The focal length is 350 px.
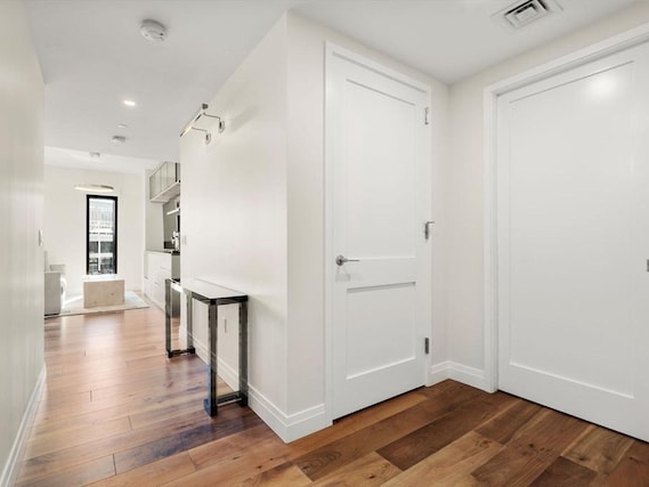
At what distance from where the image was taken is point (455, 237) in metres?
2.84

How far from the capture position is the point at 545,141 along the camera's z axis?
2340 mm

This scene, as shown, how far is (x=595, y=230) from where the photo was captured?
6.94 feet

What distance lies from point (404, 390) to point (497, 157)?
1.86 metres

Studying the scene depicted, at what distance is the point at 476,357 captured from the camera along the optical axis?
267 cm

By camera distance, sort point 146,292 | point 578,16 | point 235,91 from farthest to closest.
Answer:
point 146,292, point 235,91, point 578,16

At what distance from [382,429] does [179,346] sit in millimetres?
2612

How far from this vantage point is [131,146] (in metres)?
4.61

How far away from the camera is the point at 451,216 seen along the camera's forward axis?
287 cm

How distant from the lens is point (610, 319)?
6.75 feet

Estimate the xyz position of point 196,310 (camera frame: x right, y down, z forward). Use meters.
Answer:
(-1.29, 0.68, 3.53)

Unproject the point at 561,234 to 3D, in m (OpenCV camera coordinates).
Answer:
(1.55, -0.06, 2.27)

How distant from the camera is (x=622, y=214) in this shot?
201 cm

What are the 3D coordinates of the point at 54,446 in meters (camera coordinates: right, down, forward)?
(-1.47, 1.11, 1.90)

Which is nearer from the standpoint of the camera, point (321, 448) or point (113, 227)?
point (321, 448)

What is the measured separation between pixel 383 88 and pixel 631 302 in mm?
1993

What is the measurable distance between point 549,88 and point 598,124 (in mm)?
411

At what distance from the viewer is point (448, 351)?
2.87 m

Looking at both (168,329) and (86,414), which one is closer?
(86,414)

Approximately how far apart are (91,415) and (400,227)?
94.7 inches

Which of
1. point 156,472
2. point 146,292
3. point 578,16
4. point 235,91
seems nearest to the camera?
point 156,472

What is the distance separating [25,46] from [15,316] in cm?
154

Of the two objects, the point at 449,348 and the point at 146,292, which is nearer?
the point at 449,348
